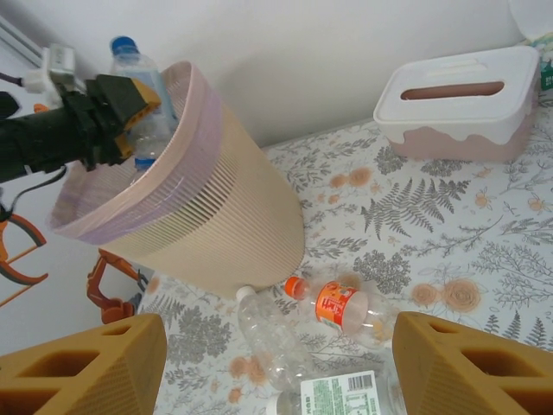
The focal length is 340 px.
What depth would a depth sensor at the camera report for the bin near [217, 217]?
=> 0.425 metres
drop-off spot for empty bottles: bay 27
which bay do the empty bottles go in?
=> bay 27
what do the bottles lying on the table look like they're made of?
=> they look like they're made of clear plastic.
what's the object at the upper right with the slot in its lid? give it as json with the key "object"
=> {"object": "tissue box"}
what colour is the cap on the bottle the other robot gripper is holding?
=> the cap is blue.
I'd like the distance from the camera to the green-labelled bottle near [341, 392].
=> 0.377 metres
